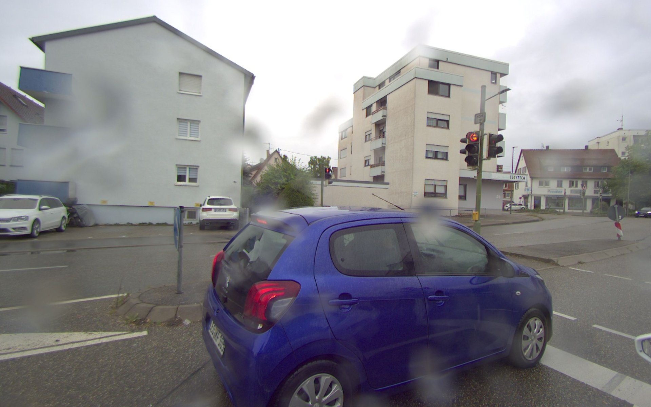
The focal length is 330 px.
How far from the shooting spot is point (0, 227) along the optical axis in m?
10.8

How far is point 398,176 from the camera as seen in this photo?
102ft

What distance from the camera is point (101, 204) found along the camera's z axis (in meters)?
18.5

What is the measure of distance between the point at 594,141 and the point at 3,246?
96487mm

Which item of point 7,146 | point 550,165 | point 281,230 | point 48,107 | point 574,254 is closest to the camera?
point 281,230

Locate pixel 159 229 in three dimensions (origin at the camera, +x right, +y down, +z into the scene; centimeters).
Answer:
(-981, 131, 1944)

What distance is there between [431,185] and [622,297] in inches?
731

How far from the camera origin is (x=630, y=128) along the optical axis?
6703 centimetres

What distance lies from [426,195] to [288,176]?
16.4 meters

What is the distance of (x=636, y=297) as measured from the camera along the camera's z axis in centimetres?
1225

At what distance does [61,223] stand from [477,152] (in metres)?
16.3

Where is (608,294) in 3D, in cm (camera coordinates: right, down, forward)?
(1072, 325, 1277)

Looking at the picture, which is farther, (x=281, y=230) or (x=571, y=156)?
(x=571, y=156)

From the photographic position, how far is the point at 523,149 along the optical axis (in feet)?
238

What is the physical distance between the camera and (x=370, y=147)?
1446 inches

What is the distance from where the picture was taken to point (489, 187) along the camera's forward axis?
3460 centimetres

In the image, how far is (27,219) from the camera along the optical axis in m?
11.3

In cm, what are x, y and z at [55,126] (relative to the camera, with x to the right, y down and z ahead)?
(-1367, -383, 1677)

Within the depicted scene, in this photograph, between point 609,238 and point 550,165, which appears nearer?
point 609,238

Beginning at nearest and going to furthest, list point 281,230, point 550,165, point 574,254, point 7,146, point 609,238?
1. point 281,230
2. point 574,254
3. point 609,238
4. point 7,146
5. point 550,165

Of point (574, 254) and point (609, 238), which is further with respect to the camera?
point (609, 238)

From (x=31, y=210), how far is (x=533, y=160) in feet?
262

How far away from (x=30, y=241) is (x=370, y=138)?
3084 centimetres
